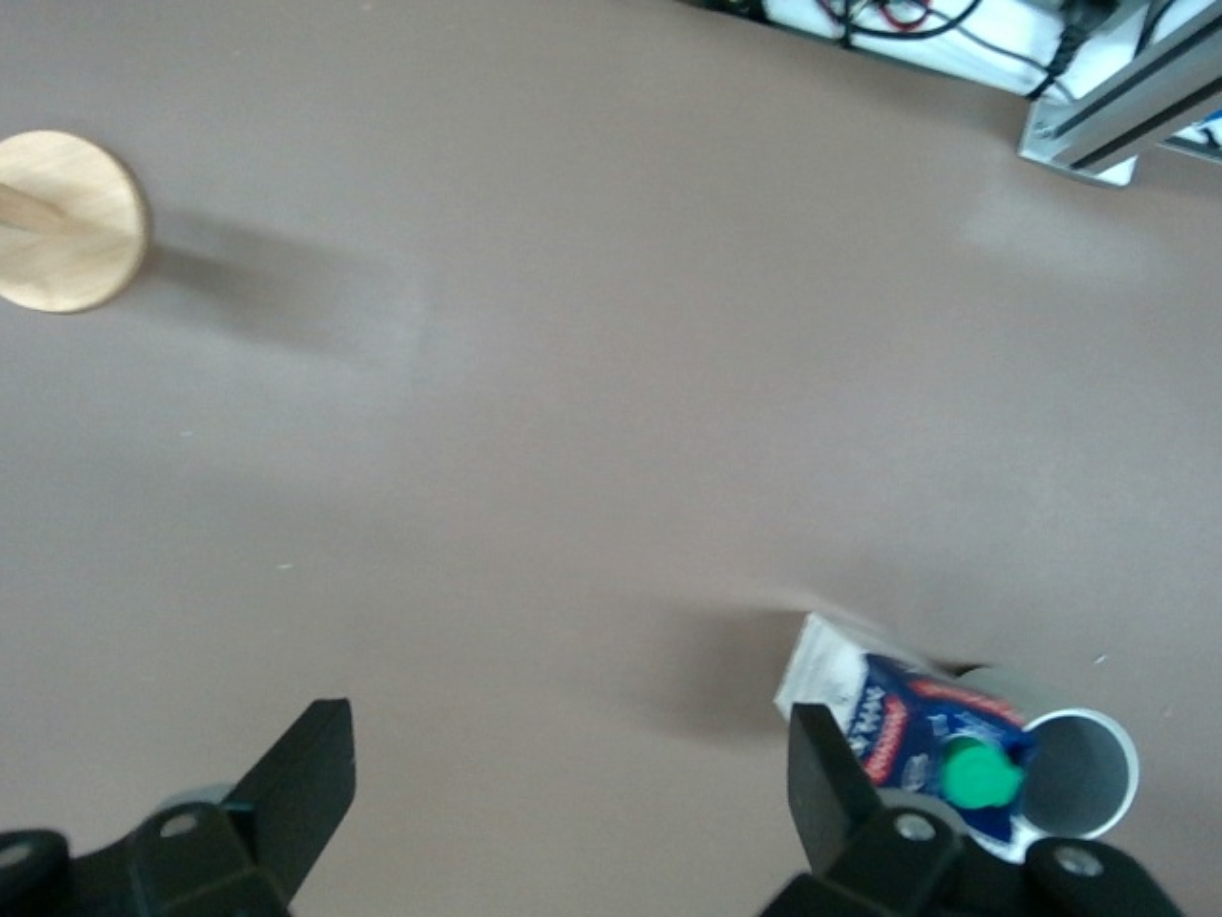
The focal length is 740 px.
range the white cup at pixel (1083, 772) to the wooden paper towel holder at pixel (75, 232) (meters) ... 0.77
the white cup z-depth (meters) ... 0.47
